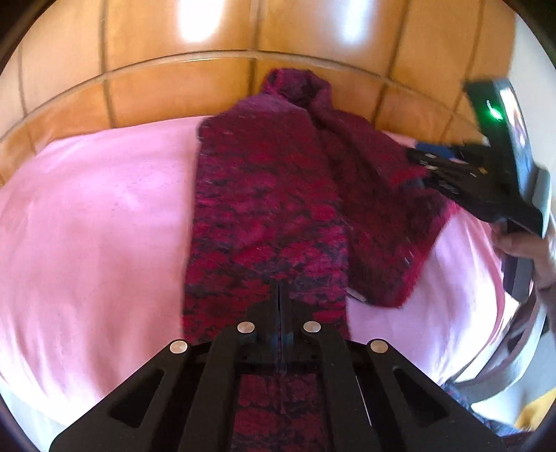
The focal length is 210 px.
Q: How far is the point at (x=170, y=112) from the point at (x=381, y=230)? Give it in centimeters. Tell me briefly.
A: 59 centimetres
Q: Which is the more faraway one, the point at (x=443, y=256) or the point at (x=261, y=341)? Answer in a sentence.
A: The point at (x=443, y=256) sits farther back.
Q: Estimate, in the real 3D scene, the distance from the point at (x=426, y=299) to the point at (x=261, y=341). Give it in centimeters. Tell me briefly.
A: approx 19 centimetres
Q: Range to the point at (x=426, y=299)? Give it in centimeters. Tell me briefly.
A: Roughly 17 centimetres from the viewpoint.
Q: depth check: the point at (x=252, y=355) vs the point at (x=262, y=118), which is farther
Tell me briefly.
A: Probably the point at (x=262, y=118).
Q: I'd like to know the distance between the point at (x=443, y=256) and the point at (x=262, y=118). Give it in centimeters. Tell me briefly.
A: Best guess: 34 centimetres.
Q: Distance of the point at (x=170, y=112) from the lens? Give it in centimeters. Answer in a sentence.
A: Its depth is about 48 centimetres.
